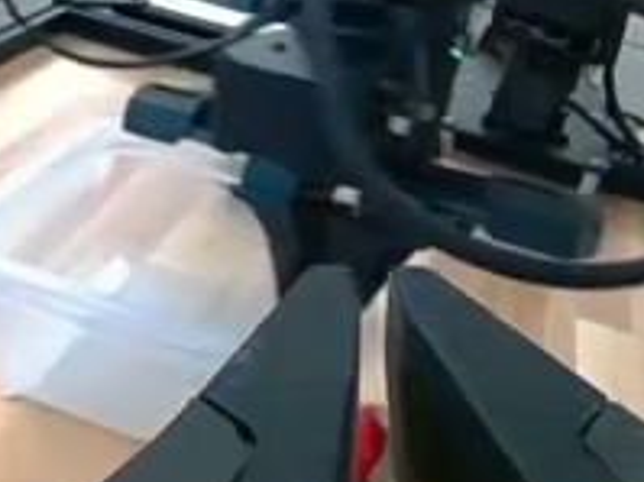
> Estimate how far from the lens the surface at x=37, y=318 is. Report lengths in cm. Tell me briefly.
Relative to the camera, the surface at x=37, y=318 sits at a depth of 39.0cm.
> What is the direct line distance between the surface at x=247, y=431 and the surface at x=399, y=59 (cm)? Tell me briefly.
Measured in 3D, the distance from the surface at x=247, y=431 to the surface at x=399, y=59 is 27.6cm.
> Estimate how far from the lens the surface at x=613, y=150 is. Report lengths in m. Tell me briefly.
The distance between the lens and the surface at x=613, y=150 is 0.759m.
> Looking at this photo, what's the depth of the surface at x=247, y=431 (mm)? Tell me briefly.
The camera sees the surface at x=247, y=431 at a depth of 71mm.
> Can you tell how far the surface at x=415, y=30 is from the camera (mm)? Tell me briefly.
The distance from the camera to the surface at x=415, y=30 is 338mm.
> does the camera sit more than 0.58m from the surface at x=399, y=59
no
